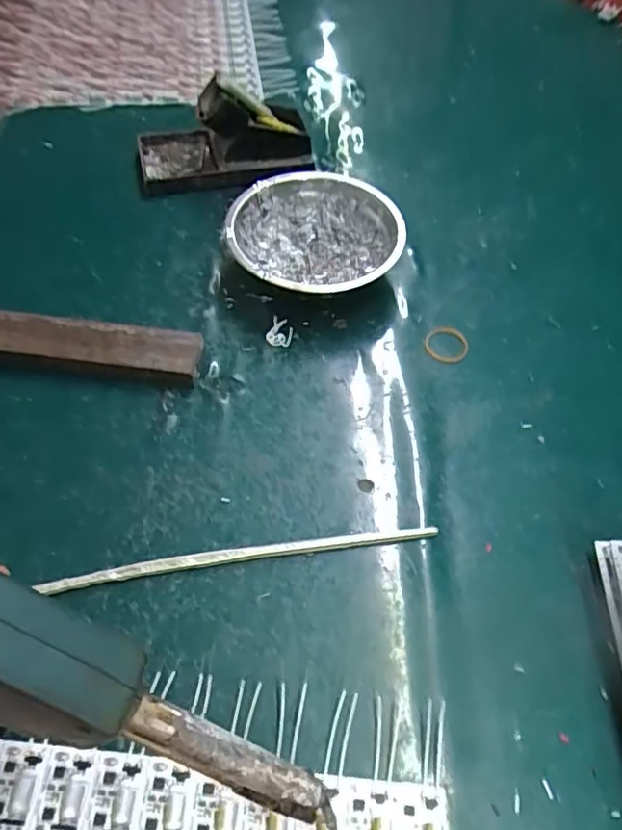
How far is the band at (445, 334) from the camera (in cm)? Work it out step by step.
Edge pixels: (423, 345), (468, 345)
True size ≈ 3.2 cm
Size in the image = 468 − 423 = 45 px
Focal length ≈ 580 px
Distance = focal length × true size / size in the image = 580 × 3.2 / 45 = 41.2 cm
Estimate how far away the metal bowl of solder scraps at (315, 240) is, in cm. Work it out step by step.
Edge pixels: (224, 232), (407, 232)
True size ≈ 13.9 cm
Size in the image = 407 − 224 = 183 px
Distance = focal length × true size / size in the image = 580 × 13.9 / 183 = 44.1 cm
